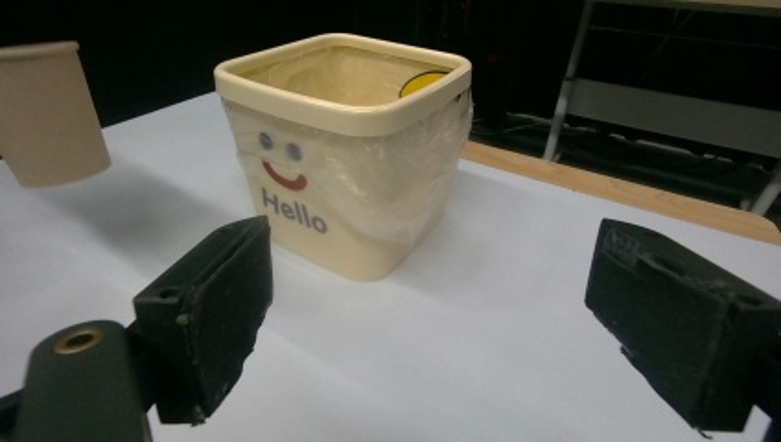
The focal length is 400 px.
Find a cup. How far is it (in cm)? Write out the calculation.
Position in the image: (46, 111)
Edge pixels: (32, 44), (60, 183)
Size in pixels = √((60 - 32)² + (183 - 44)²) = 142 px
Real size ≈ 8.6 cm
Depth = focal length · real size / size in pixels = 400 · 8.6 / 142 = 24.2 cm
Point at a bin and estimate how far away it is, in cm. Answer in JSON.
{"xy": [341, 194], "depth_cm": 27.5}
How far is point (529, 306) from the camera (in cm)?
30.9
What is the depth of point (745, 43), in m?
1.52
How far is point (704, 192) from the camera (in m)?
1.67
